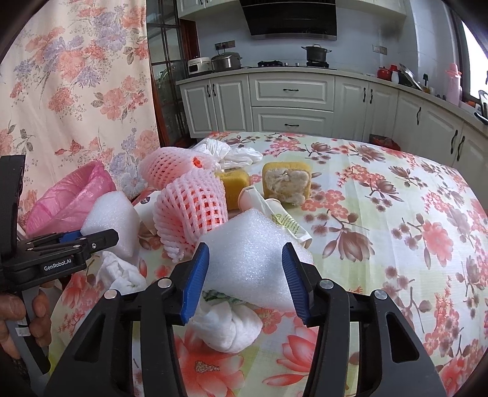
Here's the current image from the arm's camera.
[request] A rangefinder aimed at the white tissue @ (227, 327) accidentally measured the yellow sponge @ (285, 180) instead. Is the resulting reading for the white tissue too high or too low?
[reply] too high
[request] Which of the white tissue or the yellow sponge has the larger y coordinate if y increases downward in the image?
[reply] the white tissue
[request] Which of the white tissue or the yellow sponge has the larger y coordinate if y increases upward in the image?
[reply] the yellow sponge
